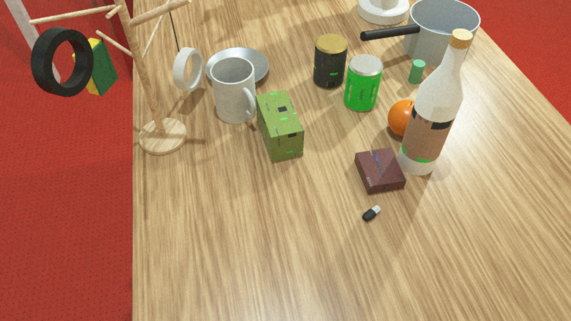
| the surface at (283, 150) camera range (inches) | 34 |
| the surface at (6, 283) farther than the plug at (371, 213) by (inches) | 31 |
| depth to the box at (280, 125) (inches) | 33 |
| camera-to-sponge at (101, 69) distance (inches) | 32 |
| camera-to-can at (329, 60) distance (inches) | 37 |
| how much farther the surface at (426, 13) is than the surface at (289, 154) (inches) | 11 |
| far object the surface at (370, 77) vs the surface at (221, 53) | surface at (221, 53) |
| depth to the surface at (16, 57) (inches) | 95 |
